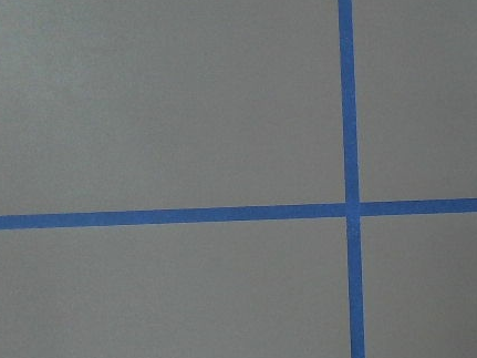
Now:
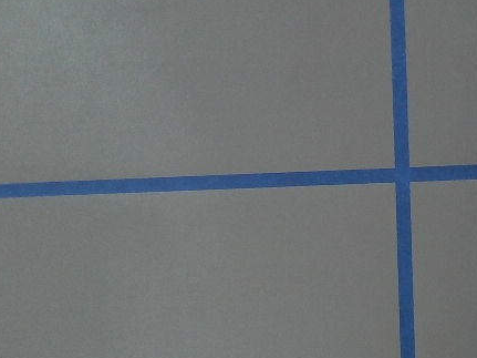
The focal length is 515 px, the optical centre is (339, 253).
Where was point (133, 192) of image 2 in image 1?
[91, 225]
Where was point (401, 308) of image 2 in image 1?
[352, 336]
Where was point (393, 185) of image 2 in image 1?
[343, 219]
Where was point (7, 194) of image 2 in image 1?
out of view
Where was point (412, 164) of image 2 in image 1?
[361, 199]
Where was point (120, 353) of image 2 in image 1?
out of view
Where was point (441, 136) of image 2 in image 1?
[388, 174]
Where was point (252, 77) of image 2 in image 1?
[209, 115]
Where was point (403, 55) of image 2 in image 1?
[352, 98]
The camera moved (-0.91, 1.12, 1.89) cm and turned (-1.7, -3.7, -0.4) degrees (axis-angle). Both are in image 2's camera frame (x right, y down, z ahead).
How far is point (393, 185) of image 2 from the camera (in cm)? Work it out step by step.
Same point in image 1: (343, 219)
Lens distortion: small
Corrected for the turn = (343, 219) rotated by (1.7, 3.7, 0.4) degrees = (377, 204)
Disparity in y = 204 − 185 = 19 px
Pixels from centre = 204 − 253 = -49 px
Depth = (focal length × move down − pixels from centre × move ahead) / disparity = (515 × 1.12 − (-49) × 1.89) / 19 = (576.8 − (-92.61)) / 19 = 669.41 / 19 = 35.2 cm
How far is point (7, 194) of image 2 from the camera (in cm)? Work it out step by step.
Same point in image 1: out of view, so can't triangulate
Depth by eye ≈ 37.7 cm
